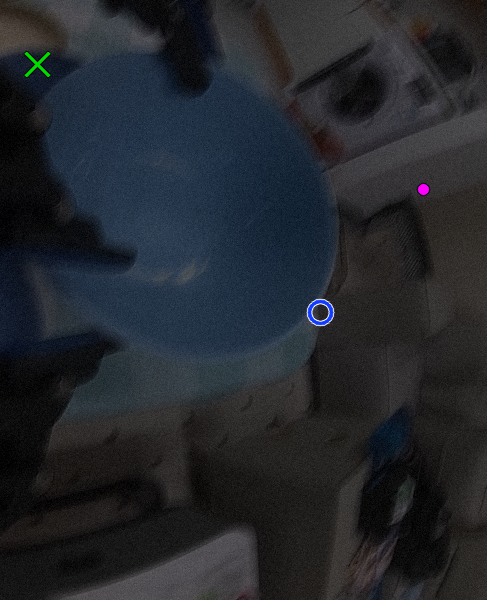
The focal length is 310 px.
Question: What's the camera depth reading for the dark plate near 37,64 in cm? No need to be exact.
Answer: 17

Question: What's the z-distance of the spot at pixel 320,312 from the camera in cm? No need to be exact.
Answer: 119

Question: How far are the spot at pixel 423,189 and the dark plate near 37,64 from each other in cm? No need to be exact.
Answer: 171

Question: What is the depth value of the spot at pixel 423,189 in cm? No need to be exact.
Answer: 137

